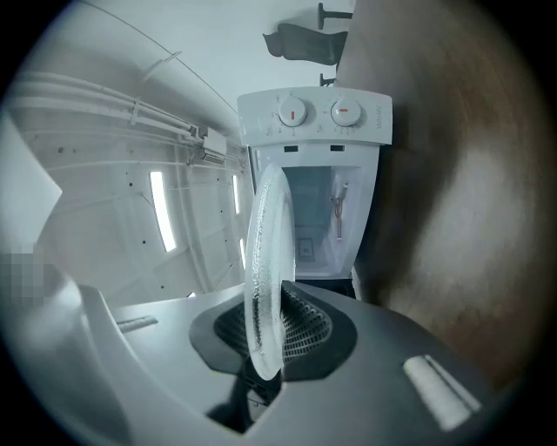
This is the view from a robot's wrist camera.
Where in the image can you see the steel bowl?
I'd need a view that shows the steel bowl, and this one doesn't.
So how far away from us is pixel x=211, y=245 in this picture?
Close to 11.9 feet.
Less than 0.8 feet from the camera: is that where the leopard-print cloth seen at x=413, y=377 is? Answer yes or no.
I don't see the leopard-print cloth anywhere in the frame.
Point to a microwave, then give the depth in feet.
x=312, y=122, 0.5 feet
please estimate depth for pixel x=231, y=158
Maybe 13.3 feet.
